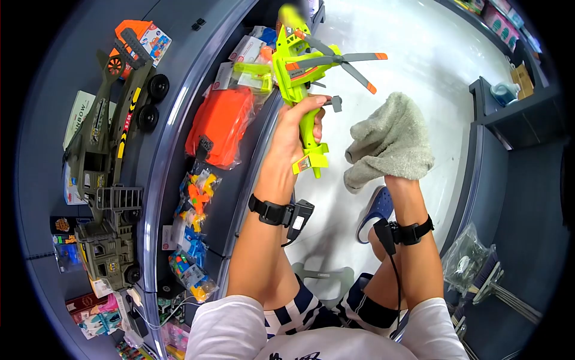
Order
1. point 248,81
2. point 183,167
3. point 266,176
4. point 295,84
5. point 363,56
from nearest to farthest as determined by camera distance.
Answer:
point 363,56 → point 295,84 → point 266,176 → point 248,81 → point 183,167

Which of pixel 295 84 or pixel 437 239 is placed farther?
pixel 437 239

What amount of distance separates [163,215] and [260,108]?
0.693 meters

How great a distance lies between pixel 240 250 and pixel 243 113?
0.596 metres

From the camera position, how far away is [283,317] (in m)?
0.369

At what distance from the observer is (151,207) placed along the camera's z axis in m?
0.351

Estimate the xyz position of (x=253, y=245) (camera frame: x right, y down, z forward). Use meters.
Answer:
(-0.069, 0.102, 0.289)

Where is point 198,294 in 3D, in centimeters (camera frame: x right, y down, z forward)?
(-49.7, 56.4, 72.4)

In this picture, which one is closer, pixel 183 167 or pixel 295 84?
pixel 295 84

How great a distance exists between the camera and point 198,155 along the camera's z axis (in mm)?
749

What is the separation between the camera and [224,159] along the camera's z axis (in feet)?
2.406

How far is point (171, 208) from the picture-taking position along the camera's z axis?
789 millimetres

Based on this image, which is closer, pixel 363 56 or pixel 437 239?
pixel 363 56

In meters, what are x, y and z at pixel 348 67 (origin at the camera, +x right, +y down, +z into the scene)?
(0.065, -0.142, 0.185)

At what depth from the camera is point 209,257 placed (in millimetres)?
816

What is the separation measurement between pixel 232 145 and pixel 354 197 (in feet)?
2.036

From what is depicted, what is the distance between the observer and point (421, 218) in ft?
0.804

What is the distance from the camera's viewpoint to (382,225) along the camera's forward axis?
0.296 m

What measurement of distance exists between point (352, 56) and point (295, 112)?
0.367 feet

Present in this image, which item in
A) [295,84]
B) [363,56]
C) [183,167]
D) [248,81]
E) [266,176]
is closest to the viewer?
[363,56]

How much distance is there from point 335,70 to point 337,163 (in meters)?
0.516

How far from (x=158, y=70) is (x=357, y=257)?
3.753 ft

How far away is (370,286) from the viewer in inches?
15.89
